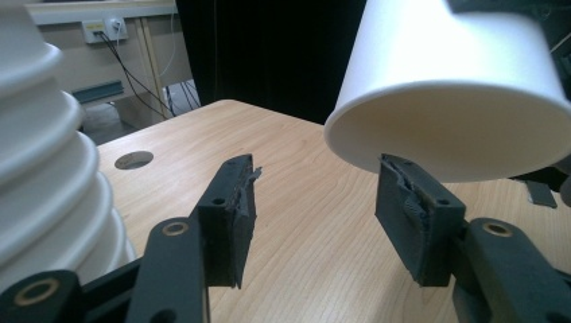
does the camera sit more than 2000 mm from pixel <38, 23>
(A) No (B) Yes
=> A
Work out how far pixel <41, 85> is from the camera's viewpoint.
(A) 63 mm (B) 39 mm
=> A
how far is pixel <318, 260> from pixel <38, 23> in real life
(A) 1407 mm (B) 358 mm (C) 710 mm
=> A
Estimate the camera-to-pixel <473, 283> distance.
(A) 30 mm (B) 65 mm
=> B
